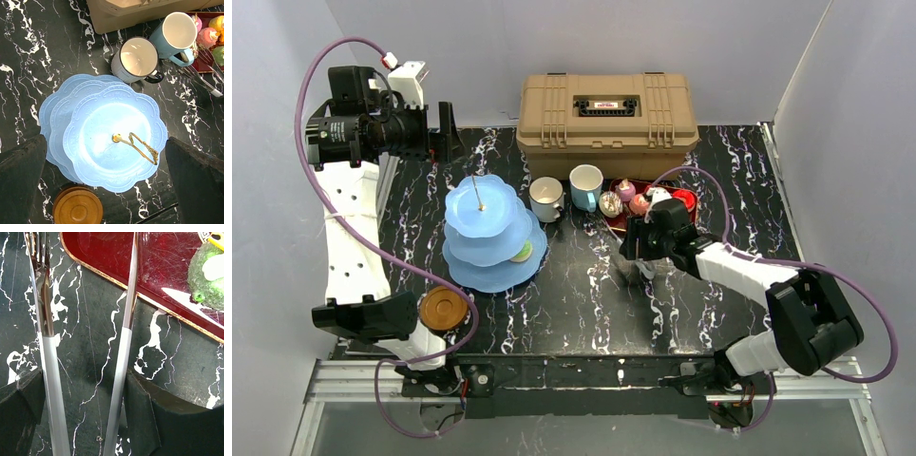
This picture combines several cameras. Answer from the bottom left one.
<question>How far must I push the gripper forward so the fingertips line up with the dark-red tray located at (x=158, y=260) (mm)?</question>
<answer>Approx. 73 mm</answer>
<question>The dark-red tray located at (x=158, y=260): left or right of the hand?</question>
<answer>Right</answer>
